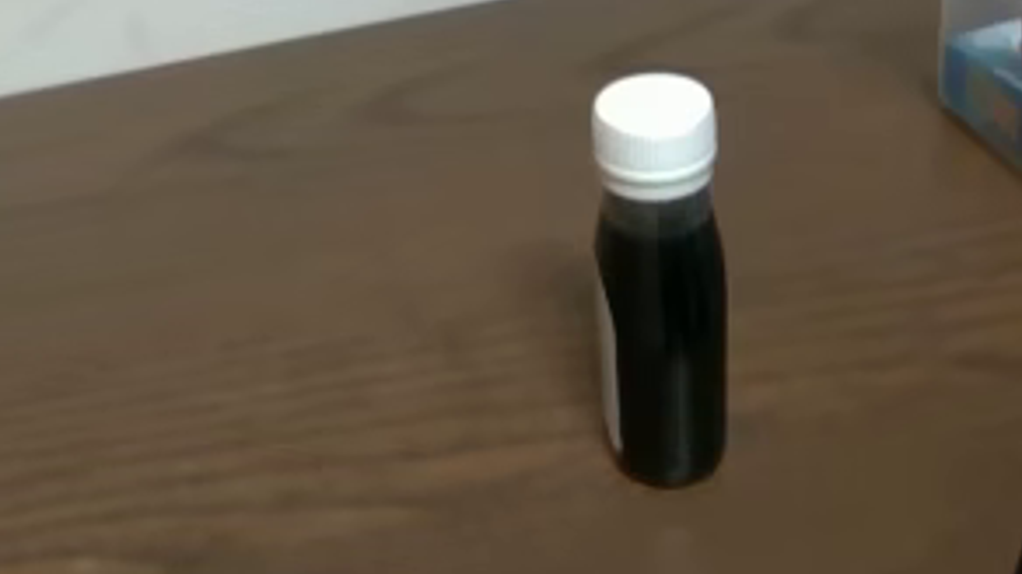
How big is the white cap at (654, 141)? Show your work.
Actual span: about 3.2 cm
Edge pixels: (654, 75), (654, 197)
Apparent span = 197 - 75 = 122 px
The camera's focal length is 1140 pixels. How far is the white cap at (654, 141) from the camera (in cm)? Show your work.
Distance = focal length * actual span / apparent span = 1140 * 3.2 / 122 = 29.9 cm
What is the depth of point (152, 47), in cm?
61.0
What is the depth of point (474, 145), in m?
0.497
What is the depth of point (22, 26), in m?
0.593
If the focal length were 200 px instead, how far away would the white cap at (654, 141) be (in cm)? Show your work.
Distance = focal length * actual span / apparent span = 200 * 3.2 / 122 = 5.2 cm
